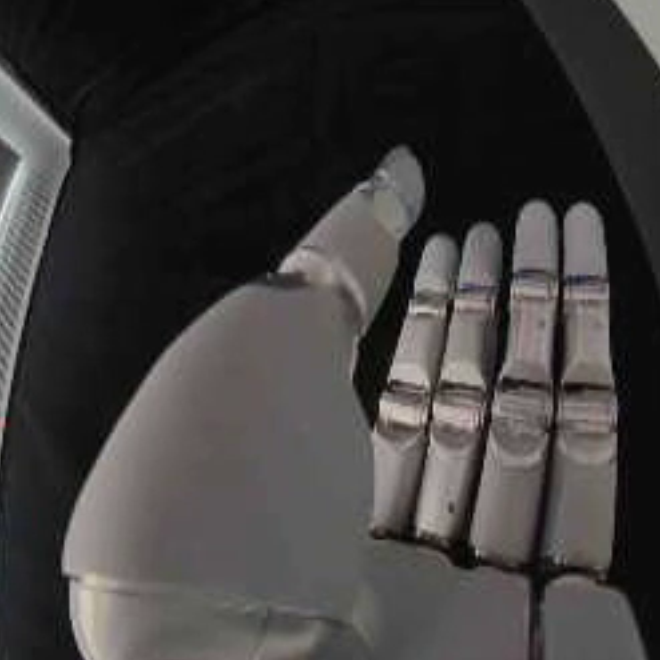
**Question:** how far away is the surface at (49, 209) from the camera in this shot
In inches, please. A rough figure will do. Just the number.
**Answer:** 49

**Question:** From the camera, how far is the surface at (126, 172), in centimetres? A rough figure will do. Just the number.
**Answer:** 106

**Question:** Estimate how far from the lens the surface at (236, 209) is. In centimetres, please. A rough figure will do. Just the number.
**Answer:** 79

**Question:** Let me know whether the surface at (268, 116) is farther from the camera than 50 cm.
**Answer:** Yes.

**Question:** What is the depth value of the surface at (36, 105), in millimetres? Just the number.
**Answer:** 1174

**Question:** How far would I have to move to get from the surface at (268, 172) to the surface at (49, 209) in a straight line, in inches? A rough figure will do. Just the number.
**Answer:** 46

